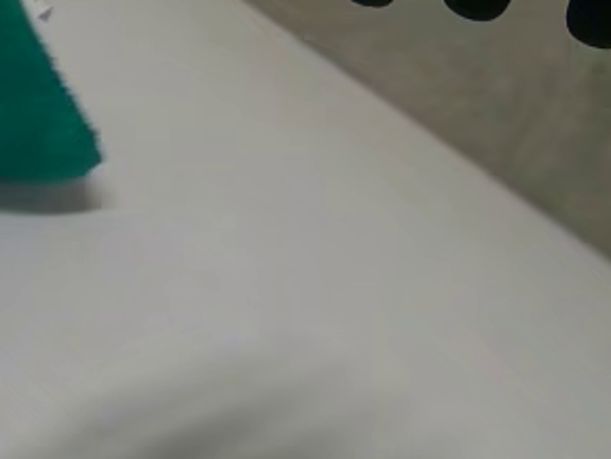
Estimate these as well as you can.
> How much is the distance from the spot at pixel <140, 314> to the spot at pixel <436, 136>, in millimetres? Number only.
474
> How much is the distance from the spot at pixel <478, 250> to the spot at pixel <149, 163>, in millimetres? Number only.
236
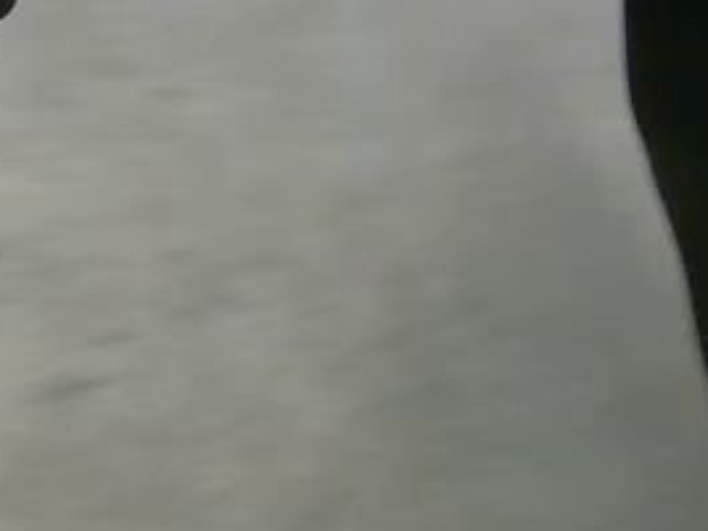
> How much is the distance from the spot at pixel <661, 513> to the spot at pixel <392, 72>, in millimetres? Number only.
571
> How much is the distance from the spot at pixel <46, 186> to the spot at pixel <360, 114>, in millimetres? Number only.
410
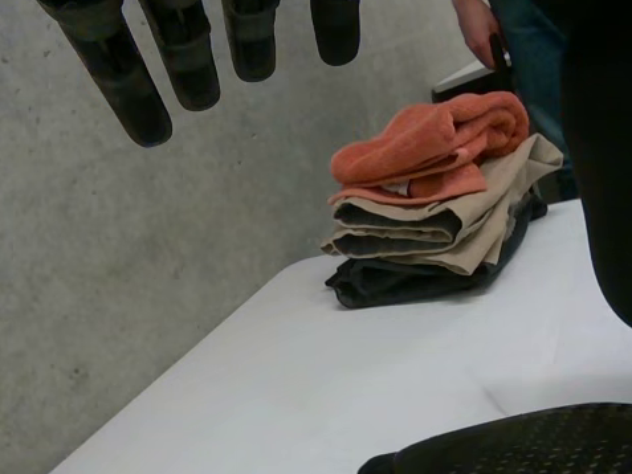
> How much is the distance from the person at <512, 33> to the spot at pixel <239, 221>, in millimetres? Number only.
672
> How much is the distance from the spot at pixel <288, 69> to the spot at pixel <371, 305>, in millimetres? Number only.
661
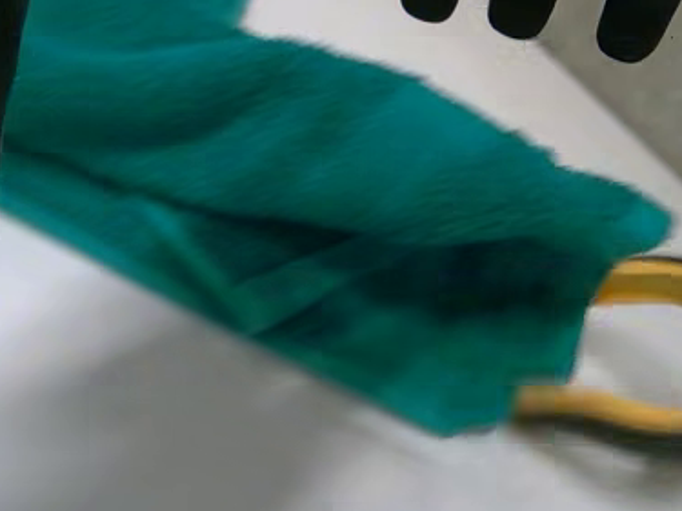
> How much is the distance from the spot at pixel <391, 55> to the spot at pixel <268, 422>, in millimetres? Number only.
327
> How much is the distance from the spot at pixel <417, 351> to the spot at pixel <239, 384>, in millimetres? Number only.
81
